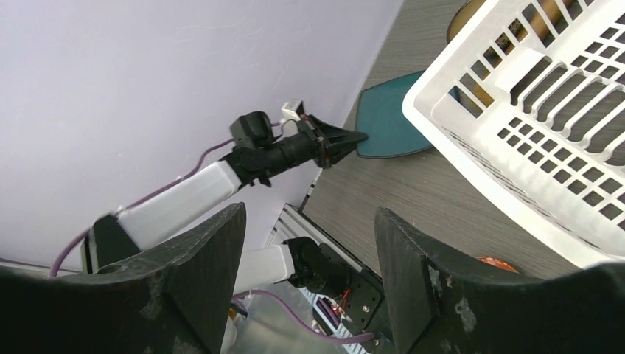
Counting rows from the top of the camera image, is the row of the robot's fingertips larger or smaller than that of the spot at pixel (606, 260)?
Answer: The row number is smaller for the robot's fingertips.
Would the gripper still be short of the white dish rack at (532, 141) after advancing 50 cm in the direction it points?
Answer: no
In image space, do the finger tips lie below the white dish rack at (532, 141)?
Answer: Yes.
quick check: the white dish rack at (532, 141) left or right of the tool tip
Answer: Right, judging by the image.
